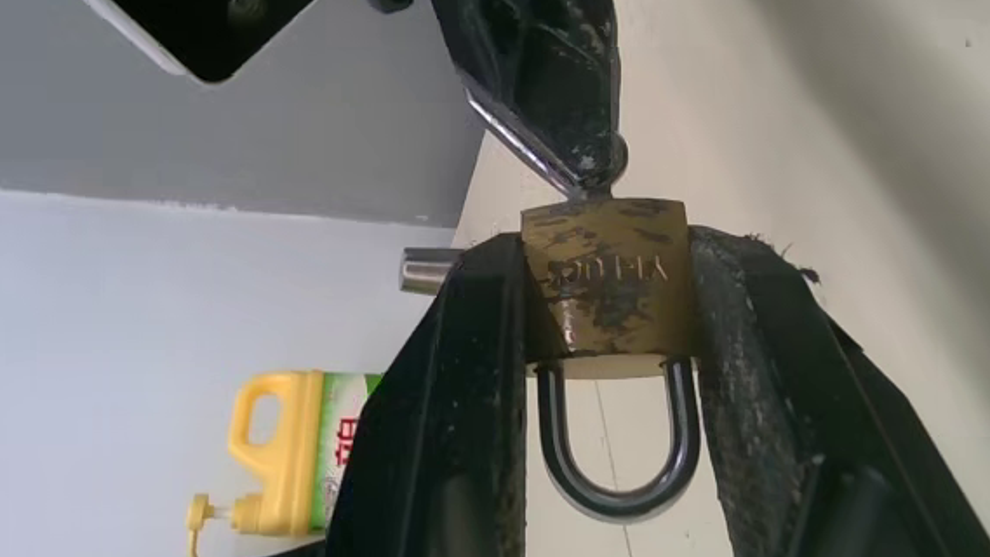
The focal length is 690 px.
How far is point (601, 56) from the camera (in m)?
0.109
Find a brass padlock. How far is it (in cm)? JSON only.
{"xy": [615, 315], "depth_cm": 8.9}
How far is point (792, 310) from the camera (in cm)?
7.2
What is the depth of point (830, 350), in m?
0.067
